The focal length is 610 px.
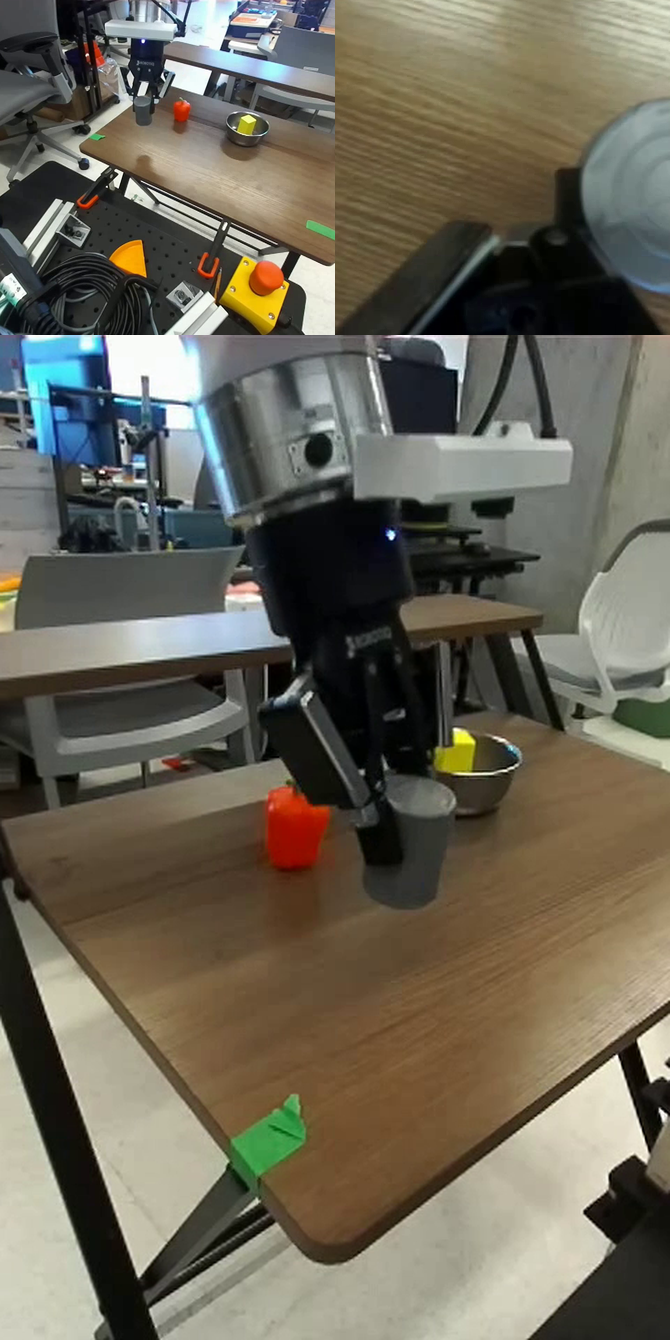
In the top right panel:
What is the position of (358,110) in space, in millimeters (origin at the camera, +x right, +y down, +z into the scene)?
(-65, -26, 285)

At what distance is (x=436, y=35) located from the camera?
11.05 inches

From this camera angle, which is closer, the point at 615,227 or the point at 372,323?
the point at 372,323

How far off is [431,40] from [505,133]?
5.4cm

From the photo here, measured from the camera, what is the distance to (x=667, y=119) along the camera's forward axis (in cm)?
14.4

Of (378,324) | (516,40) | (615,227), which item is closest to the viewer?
(378,324)

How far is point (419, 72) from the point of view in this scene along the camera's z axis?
0.282 metres

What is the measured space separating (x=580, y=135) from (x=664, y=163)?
13.1cm

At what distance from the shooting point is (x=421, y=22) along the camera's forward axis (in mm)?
281

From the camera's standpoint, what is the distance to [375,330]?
10.0 cm

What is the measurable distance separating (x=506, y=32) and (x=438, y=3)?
0.034 metres

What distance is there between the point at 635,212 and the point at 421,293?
0.187ft

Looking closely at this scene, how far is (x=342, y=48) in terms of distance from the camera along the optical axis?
28.6 centimetres

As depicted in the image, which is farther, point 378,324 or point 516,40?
point 516,40

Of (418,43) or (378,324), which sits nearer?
(378,324)

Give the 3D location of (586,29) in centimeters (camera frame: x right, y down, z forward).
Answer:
(3.8, -6.2, 27.3)

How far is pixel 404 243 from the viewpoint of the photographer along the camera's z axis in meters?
0.283

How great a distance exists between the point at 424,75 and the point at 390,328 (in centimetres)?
19.4

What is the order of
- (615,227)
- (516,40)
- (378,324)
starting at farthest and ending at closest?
1. (516,40)
2. (615,227)
3. (378,324)

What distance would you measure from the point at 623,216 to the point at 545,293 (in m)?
0.036

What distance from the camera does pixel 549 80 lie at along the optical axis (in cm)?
27.5

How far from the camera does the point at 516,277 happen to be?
122mm

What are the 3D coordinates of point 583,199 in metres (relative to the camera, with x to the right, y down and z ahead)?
(0.019, 0.008, 0.144)
